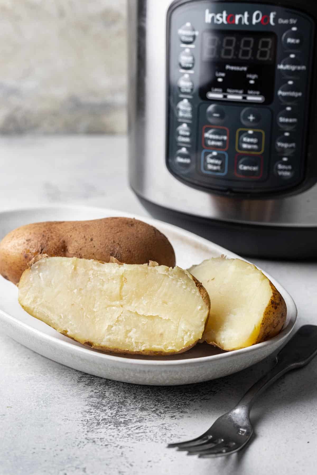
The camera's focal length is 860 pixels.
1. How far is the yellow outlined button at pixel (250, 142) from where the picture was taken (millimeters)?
approx. 658 mm
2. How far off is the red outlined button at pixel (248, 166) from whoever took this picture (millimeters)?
approx. 663 mm
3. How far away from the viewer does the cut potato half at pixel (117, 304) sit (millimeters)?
approx. 515 mm
